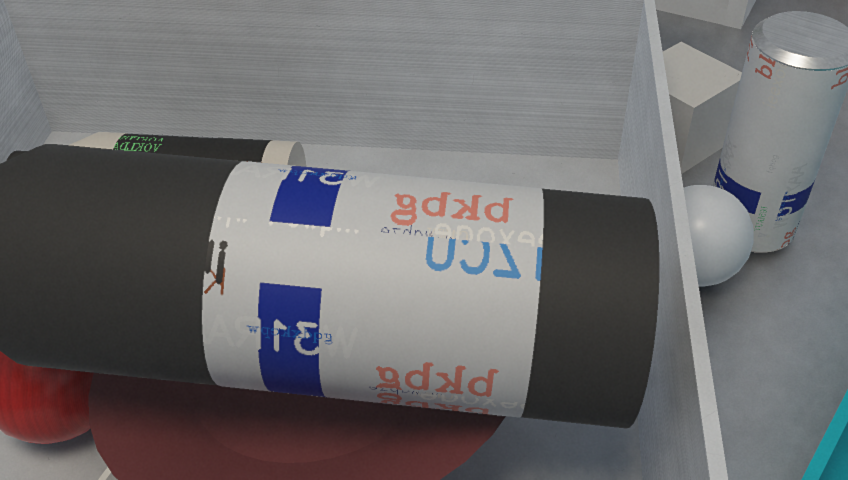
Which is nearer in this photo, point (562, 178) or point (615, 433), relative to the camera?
point (615, 433)

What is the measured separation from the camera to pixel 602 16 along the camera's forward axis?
1.753ft

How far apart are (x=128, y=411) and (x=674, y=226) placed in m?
0.247

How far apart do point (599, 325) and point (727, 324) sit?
8.75 inches

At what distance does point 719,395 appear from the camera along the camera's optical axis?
0.469 m

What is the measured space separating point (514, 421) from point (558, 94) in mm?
220

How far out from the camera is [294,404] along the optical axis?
0.403m

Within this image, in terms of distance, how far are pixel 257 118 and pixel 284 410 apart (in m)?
0.267

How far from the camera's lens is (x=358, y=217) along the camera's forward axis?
323 millimetres

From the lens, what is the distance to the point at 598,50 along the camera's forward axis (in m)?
0.550

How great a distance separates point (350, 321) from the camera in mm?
315

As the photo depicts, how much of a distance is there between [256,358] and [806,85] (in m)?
0.307

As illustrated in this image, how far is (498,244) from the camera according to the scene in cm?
31.7

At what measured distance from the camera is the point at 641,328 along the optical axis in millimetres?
309

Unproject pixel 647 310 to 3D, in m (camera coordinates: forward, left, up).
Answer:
(0.309, -0.075, -0.024)

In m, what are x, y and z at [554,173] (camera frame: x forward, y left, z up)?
(0.595, -0.085, 0.043)

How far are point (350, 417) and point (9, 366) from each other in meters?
0.155

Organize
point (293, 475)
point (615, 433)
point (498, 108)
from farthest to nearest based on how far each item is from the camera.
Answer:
point (498, 108), point (615, 433), point (293, 475)

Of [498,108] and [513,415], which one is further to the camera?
[498,108]

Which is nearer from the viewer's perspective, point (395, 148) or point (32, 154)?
point (32, 154)

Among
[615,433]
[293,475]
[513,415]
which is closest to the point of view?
[513,415]

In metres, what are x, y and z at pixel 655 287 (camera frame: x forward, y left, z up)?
(0.310, -0.078, -0.016)

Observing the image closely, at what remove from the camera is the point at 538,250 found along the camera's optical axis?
31.6cm
